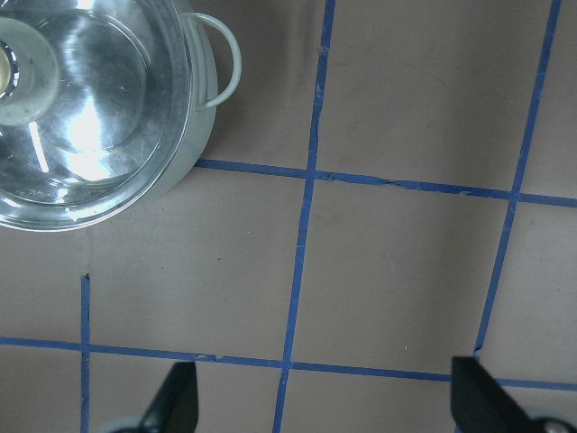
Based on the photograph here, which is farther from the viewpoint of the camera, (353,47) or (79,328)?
(79,328)

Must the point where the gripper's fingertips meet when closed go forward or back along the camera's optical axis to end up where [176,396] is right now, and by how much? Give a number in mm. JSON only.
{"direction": "back", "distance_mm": 37}

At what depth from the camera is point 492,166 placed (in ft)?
1.544

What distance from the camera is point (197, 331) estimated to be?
506 millimetres

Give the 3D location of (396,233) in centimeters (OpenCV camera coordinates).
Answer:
(12.2, 1.9, 48.5)

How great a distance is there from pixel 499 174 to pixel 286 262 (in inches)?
10.29

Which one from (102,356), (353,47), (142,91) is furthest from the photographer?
(102,356)

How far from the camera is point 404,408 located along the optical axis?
0.536 meters

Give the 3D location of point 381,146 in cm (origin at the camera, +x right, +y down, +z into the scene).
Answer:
(10.1, -7.7, 46.3)

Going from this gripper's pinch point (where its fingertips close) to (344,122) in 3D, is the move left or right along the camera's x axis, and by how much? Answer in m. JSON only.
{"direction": "right", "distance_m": 0.047}

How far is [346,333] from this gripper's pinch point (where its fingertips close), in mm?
365

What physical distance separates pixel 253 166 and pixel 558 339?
43.3 cm

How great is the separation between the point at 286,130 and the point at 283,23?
108 mm

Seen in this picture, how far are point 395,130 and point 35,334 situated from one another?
48.5 centimetres

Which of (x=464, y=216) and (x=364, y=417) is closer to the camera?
(x=464, y=216)

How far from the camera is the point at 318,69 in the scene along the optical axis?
1.455ft

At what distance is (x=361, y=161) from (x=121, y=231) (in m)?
0.282

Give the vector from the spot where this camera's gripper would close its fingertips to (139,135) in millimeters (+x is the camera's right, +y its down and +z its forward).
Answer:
(-144, -129, 208)

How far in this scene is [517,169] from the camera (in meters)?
0.472

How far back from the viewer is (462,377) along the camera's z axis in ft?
0.435

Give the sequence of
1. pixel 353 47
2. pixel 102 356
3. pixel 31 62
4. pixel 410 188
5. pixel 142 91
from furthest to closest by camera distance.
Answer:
pixel 102 356
pixel 410 188
pixel 353 47
pixel 142 91
pixel 31 62

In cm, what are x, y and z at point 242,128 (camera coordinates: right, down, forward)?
(-5.1, -9.5, 45.5)

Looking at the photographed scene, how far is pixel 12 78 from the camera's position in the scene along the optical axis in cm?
25.8

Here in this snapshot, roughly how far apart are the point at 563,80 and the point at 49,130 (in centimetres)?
51.3

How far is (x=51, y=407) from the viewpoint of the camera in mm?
524

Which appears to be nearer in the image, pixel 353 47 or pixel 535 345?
pixel 353 47

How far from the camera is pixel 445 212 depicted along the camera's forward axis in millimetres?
481
